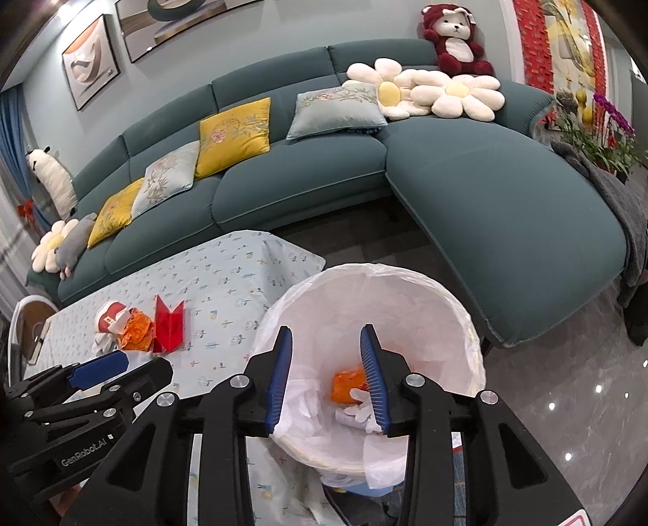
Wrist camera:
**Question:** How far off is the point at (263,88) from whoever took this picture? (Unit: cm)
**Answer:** approx. 110.7 cm

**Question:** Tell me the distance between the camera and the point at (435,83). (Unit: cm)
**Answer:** approx. 94.4 cm

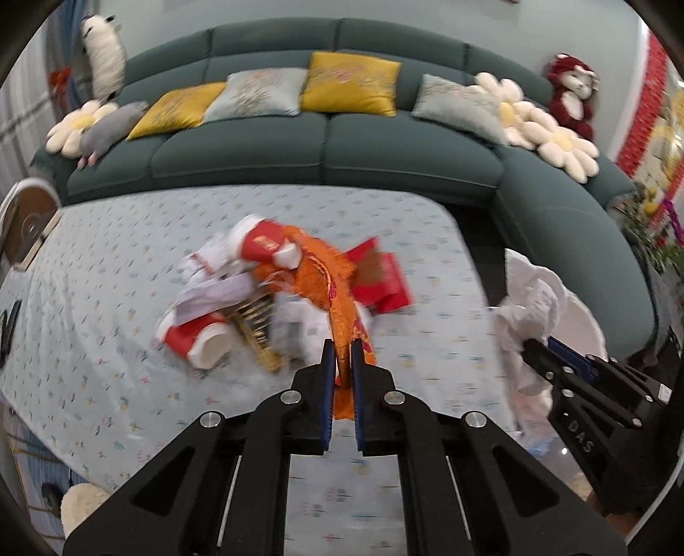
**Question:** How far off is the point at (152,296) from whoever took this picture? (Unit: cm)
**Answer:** approx. 31.4 cm

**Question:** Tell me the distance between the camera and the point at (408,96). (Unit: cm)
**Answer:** approx. 103.8 cm

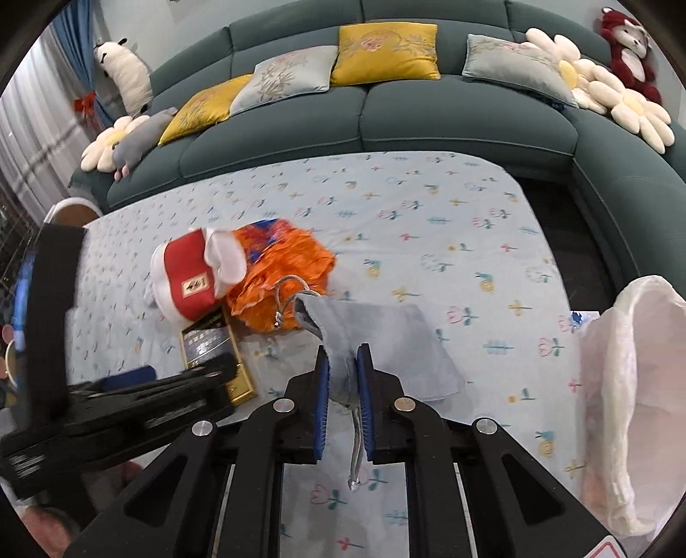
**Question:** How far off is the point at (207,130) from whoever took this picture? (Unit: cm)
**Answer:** approx. 83.0 cm

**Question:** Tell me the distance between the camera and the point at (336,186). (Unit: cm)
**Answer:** approx. 31.1 cm

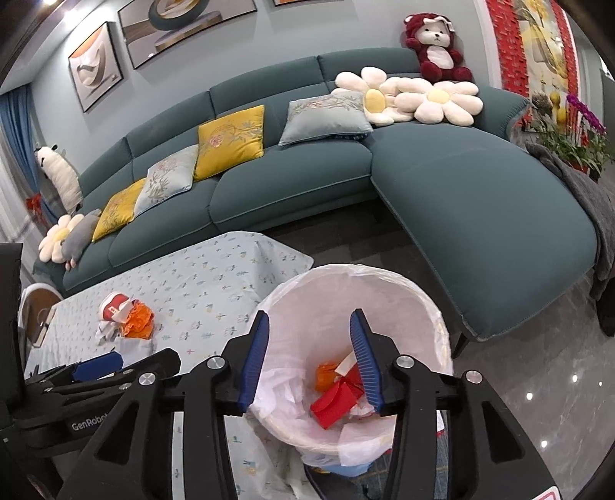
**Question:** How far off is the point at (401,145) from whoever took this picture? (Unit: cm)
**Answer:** approx. 78.4 cm

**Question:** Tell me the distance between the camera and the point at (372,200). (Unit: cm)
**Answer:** approx. 117.9 cm

